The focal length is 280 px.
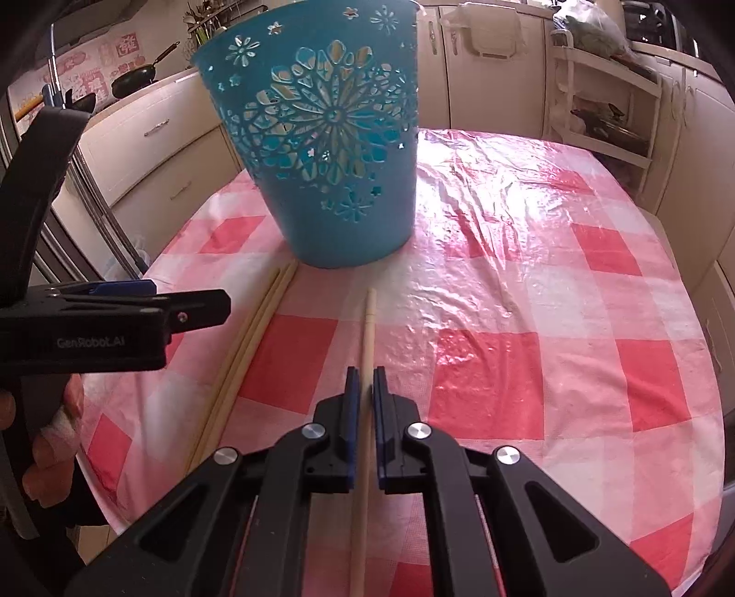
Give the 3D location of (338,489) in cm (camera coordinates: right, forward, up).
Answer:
(-0.8, 6.7, -5.1)

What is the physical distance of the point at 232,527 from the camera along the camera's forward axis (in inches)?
1.91

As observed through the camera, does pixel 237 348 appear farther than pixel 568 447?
Yes

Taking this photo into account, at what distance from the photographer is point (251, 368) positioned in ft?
0.480

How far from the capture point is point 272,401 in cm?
13.2

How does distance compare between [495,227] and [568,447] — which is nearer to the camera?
[568,447]

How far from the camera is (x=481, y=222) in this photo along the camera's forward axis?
0.195 meters

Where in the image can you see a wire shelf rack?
(606, 106)

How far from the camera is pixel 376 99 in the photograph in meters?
0.105

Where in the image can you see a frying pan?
(137, 82)

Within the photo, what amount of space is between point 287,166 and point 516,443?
0.548 ft

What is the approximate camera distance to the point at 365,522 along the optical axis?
0.294ft

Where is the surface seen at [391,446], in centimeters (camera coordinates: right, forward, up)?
(0.7, 7.6, -4.1)

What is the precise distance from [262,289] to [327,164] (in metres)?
0.098

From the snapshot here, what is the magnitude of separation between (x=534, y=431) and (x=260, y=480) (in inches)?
4.29

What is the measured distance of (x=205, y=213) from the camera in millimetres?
280

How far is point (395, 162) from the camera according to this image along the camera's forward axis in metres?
0.139

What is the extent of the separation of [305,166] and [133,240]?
102.9cm

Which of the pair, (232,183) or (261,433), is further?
(232,183)
